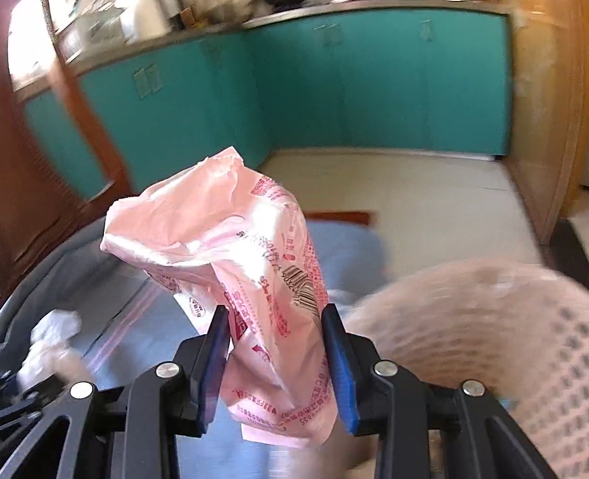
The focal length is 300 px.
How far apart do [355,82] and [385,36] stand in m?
0.285

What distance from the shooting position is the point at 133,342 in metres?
0.283

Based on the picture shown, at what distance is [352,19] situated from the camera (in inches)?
42.37

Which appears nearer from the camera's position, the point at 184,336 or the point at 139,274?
the point at 184,336

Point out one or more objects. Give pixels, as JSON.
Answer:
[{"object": "lined lattice basket", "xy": [573, 388]}]

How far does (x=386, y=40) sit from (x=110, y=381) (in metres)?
1.486

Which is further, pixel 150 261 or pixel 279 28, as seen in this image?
pixel 279 28

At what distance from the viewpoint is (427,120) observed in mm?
1282

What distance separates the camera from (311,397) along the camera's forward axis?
10.5 cm

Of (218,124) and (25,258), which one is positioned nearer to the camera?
(25,258)

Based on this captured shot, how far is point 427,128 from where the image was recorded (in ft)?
4.280

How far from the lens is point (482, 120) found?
1160 millimetres

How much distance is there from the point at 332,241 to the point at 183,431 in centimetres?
28.6

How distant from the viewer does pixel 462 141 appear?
1274 mm

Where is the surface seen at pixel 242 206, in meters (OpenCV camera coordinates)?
(-0.024, -0.016, 0.137)

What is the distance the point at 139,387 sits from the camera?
64 mm

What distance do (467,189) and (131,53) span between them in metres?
1.392

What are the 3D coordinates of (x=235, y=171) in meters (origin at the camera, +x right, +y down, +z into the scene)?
(-0.030, -0.035, 0.150)
